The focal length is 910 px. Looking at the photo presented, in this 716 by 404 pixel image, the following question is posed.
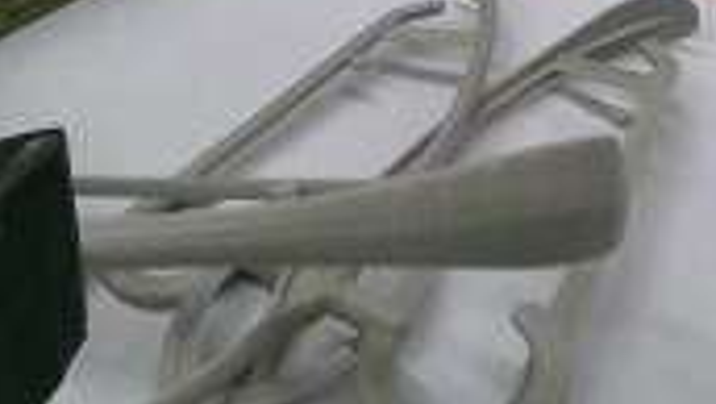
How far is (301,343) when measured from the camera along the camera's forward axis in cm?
31.7

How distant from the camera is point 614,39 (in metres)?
0.408

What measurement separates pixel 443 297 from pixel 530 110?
0.373ft

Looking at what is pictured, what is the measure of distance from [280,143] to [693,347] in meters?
0.192

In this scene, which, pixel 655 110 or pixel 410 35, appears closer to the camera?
pixel 655 110

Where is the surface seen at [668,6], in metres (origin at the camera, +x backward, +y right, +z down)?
(-0.408, 0.145, -0.091)

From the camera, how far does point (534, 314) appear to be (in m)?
0.281

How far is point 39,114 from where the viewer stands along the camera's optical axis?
0.439 meters

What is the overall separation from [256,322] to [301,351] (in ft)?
0.075

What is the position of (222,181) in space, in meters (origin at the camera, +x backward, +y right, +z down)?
(-0.380, -0.055, -0.009)

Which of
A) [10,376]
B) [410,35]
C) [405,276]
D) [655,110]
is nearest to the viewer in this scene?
[10,376]

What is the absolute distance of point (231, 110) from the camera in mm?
423

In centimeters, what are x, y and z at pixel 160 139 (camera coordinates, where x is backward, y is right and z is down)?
(-41.3, -8.9, -2.9)

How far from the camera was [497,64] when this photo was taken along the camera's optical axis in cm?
42.8

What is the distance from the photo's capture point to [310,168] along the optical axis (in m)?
0.386

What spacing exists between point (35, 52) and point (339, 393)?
0.930 feet

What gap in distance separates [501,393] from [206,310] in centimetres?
10.9

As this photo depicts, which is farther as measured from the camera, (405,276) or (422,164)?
(422,164)

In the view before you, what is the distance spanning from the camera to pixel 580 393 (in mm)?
290

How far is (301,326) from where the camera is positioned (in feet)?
1.020

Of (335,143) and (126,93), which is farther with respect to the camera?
(126,93)

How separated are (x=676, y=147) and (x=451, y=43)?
118 mm

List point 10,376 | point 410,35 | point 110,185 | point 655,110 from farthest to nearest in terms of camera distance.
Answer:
point 410,35 > point 110,185 > point 655,110 > point 10,376
